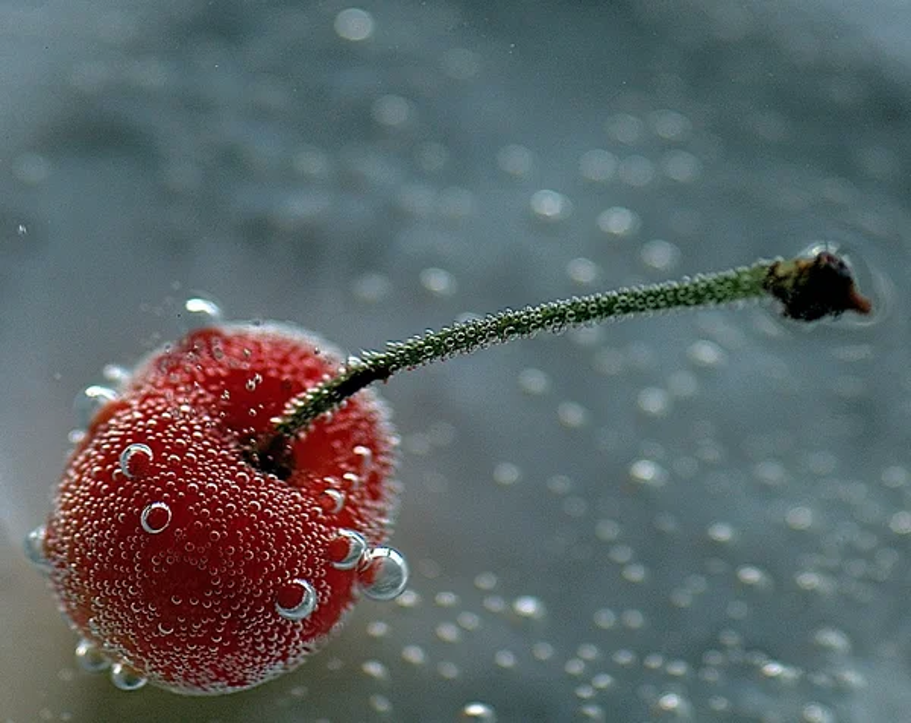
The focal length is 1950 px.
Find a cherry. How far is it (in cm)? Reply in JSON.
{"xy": [281, 483], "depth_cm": 12.1}
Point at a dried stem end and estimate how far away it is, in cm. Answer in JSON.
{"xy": [816, 287], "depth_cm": 12.5}
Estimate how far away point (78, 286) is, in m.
0.156
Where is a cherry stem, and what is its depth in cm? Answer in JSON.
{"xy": [556, 316], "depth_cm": 11.9}
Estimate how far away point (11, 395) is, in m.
0.148
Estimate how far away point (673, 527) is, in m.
0.154
